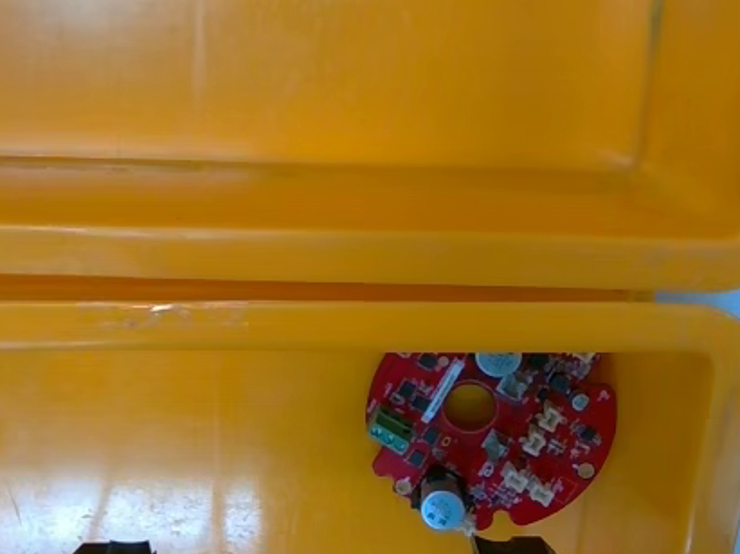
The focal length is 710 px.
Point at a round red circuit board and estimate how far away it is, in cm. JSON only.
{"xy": [533, 439], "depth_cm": 25.9}
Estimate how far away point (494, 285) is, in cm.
19.1
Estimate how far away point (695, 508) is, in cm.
21.1
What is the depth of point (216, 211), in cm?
20.5
